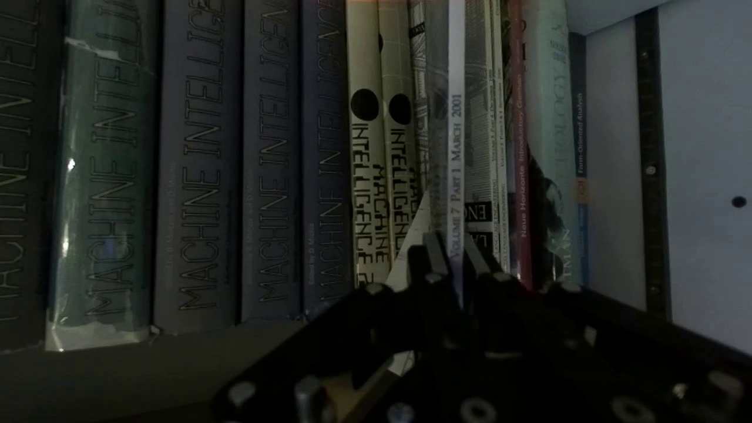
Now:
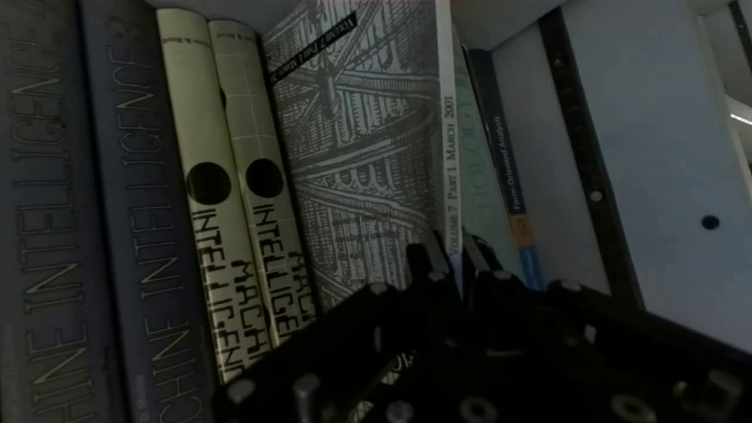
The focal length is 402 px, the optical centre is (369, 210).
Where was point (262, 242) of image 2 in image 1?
[393, 155]
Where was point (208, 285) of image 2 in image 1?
[356, 177]
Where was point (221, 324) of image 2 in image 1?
[361, 205]
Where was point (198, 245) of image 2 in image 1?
[353, 148]
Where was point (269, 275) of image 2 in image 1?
[394, 180]
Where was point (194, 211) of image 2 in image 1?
[353, 123]
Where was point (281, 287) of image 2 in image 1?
[401, 191]
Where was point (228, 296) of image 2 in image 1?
[368, 187]
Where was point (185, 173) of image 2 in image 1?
[351, 93]
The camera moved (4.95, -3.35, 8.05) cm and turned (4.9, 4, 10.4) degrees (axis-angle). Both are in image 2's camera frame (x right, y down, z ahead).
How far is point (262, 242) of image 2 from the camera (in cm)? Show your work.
In image 1: (393, 155)
Lens distortion: small
Without the rotation = (393, 155) rotated by (-4.9, -4, -10.4) degrees = (358, 189)
Parallax in x = 358 - 262 = 96 px
Pixels from centre = 358 - 369 = -11 px
Depth = (focal length · move right - pixels from centre · move ahead) / parallax = (402 · 4.95 - (-11) · 8.05) / 96 = (1989.9 - (-88.55)) / 96 = 2078.45 / 96 = 21.7 cm
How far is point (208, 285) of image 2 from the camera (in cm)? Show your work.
In image 1: (356, 177)
Lens distortion: small
Without the rotation = (356, 177) rotated by (-4.9, -4, -10.4) degrees = (325, 217)
Parallax in x = 325 - 208 = 117 px
Pixels from centre = 325 - 369 = -44 px
Depth = (focal length · move right - pixels from centre · move ahead) / parallax = (402 · 4.95 - (-44) · 8.05) / 117 = (1989.9 - (-354.2)) / 117 = 2344.1 / 117 = 20.0 cm
